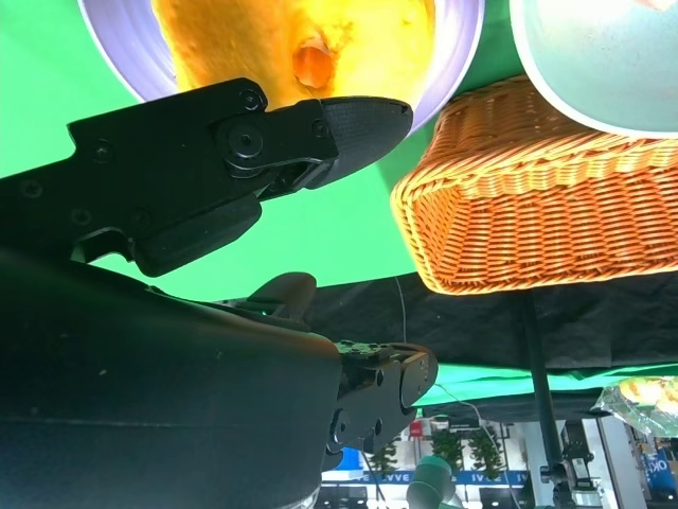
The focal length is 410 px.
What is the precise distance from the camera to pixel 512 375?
0.787 m

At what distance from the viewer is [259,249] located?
0.449 m

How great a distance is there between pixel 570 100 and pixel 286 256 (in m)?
0.330

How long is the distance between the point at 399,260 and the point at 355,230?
0.100 m

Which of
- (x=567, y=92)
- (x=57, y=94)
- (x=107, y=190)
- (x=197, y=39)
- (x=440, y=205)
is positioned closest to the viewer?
(x=107, y=190)

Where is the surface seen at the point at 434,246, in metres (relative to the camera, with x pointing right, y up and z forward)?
(0.078, 0.006, 0.357)

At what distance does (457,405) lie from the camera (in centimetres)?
106.5

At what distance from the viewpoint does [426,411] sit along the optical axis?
1.221 metres

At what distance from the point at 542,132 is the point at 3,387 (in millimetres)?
255

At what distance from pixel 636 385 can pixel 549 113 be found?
0.812 m

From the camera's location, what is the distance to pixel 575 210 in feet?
1.204

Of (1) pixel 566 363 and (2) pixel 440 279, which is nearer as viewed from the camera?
(2) pixel 440 279

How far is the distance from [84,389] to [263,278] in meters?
0.469

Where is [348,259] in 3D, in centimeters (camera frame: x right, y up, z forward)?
(0.4, -0.7, 48.4)

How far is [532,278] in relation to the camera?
0.375 m

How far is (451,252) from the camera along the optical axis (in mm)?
389

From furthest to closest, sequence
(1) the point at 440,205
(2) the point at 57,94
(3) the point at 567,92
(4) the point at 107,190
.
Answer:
1. (1) the point at 440,205
2. (2) the point at 57,94
3. (3) the point at 567,92
4. (4) the point at 107,190

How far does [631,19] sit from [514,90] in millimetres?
70

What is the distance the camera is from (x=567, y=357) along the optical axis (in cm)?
76.8

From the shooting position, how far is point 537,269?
14.71 inches

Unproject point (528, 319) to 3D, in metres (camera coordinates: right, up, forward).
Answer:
(0.355, -0.128, 0.793)

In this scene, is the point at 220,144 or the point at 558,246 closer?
the point at 220,144

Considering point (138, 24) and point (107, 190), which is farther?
point (138, 24)
